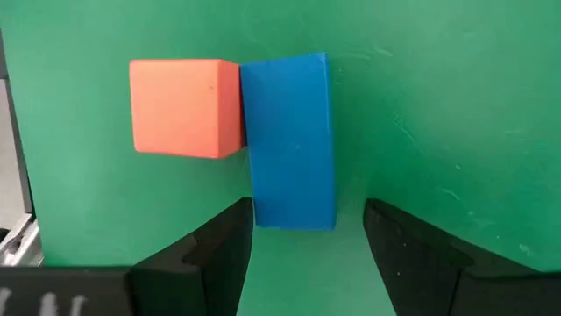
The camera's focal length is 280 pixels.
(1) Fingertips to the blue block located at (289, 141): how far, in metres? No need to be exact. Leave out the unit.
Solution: 0.03
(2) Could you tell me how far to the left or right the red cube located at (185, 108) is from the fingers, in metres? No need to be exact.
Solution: left 0.04
